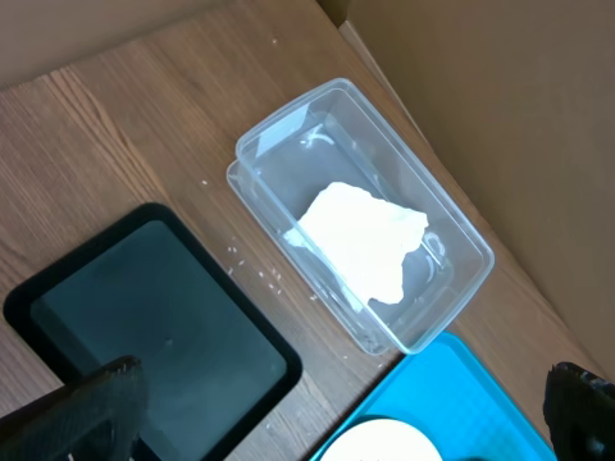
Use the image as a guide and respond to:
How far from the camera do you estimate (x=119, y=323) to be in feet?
1.58

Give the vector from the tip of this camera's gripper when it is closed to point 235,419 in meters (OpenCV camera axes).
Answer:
(-0.090, 0.182, 0.389)

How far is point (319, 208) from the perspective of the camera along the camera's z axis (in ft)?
1.79

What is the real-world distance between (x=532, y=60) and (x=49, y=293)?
0.61 m

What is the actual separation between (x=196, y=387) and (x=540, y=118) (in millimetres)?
529

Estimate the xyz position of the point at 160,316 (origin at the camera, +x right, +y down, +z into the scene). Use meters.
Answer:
(-0.166, 0.099, 0.493)

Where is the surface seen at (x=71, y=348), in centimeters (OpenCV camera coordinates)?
(-24.8, 12.5, 46.4)

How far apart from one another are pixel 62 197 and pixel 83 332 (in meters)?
0.16

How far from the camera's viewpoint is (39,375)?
45.2cm

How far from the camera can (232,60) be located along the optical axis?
2.022ft

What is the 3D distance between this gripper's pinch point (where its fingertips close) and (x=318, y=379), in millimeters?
457

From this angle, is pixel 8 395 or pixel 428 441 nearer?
pixel 8 395

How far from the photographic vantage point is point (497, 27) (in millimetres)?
490

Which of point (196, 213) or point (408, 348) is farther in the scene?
point (196, 213)

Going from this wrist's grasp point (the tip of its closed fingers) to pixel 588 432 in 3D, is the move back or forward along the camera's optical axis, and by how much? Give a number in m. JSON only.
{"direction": "back", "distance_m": 0.020}

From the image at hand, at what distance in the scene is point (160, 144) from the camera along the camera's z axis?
55.4 centimetres

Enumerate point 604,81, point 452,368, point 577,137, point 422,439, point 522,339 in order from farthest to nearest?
point 522,339, point 452,368, point 422,439, point 577,137, point 604,81

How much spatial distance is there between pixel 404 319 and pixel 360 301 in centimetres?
11.8

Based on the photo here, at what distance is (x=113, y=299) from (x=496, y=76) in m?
0.54

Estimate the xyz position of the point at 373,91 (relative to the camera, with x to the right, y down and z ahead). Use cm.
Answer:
(10.9, -22.6, 67.0)

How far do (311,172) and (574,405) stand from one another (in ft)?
1.74

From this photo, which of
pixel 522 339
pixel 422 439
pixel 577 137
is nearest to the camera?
pixel 577 137

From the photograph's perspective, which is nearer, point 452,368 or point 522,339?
point 452,368

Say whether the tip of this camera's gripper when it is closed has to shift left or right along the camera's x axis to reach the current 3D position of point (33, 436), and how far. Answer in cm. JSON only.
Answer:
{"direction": "left", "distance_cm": 5.0}

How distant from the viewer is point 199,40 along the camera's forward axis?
2.003ft

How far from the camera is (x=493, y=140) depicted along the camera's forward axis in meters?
0.58

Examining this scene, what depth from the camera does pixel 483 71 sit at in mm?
535
